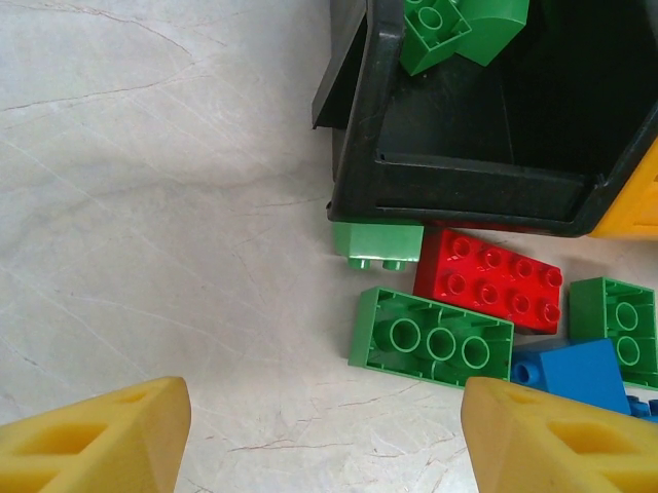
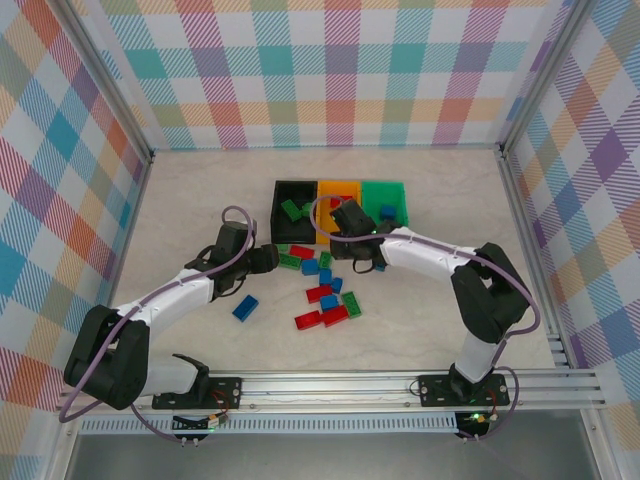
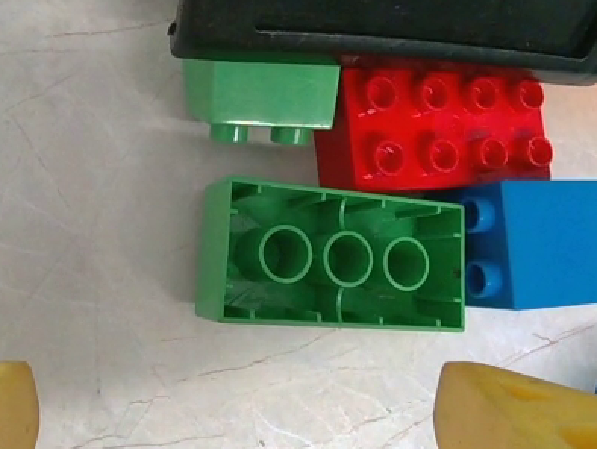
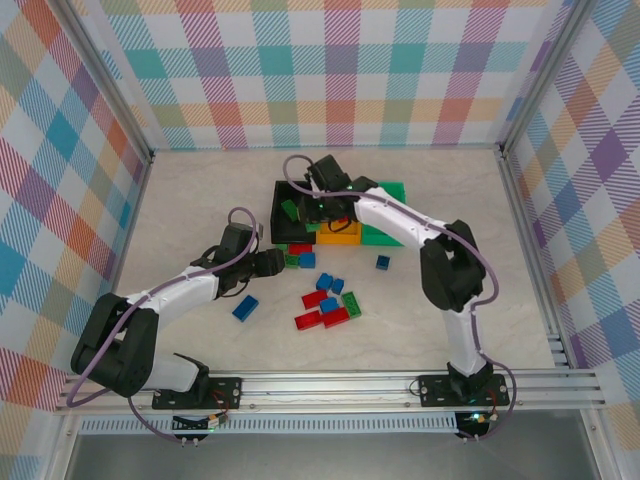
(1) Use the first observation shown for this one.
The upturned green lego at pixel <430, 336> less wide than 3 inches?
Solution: yes
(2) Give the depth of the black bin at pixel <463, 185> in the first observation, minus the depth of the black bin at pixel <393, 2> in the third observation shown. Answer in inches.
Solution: 1.0 inches
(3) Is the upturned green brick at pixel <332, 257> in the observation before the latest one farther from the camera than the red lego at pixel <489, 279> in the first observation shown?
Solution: no
